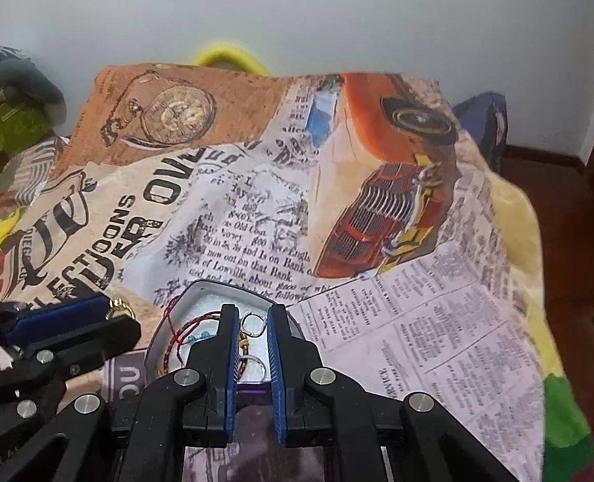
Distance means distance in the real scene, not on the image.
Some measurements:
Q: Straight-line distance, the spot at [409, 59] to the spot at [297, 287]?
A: approximately 1282 mm
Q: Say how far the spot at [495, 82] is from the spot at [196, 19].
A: approximately 1356 mm
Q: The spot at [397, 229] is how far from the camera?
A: approximately 296 mm
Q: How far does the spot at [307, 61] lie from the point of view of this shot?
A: approximately 1167 mm
